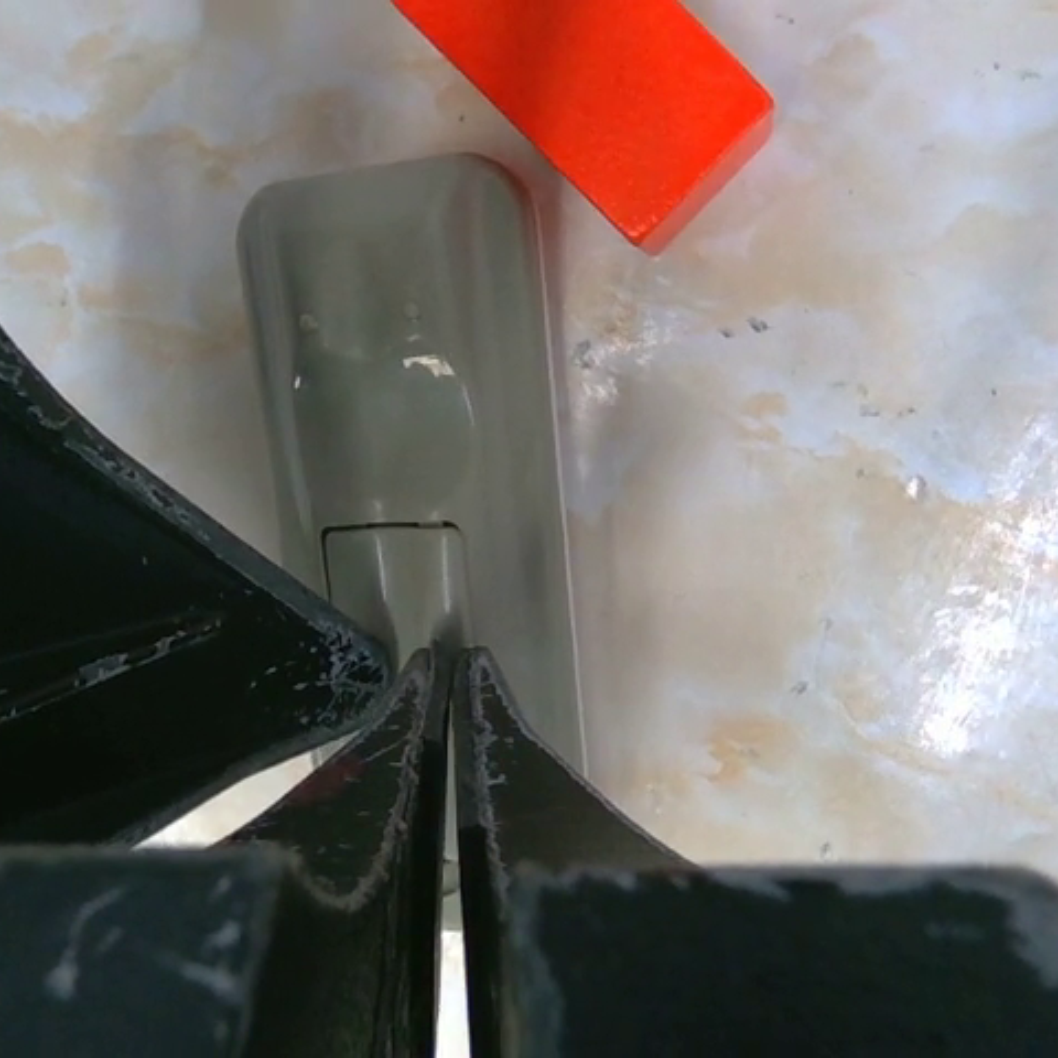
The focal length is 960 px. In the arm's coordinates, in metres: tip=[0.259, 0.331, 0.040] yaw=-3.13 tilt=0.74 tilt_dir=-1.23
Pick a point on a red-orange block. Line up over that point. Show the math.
Red-orange block: at (611, 78)
Going straight down, the gripper lands at: (496, 623)
Gap right in the image ≈ 0.022 m
Gap up in the image ≈ 0.084 m
Image right, in the arm's axes = (cos(yaw), sin(yaw)) = (cos(-3.13), sin(-3.13)) = (-1.000, -0.012)
Image up, in the arm's axes = (-sin(yaw), cos(yaw)) = (0.012, -1.000)
Move = gap right × image right + gap up × image up = 0.022 × (-1.000, -0.012) + 0.084 × (0.012, -1.000) = (-0.021, -0.084) m
Goal = tip + move = (0.259, 0.331) + (-0.021, -0.084) = (0.238, 0.247) m
Length of the move = √((-0.021)² + (-0.084)²) = 0.087 m
Lined up already (within 0.02 m)? 0.087 ≥ 0.02, so no
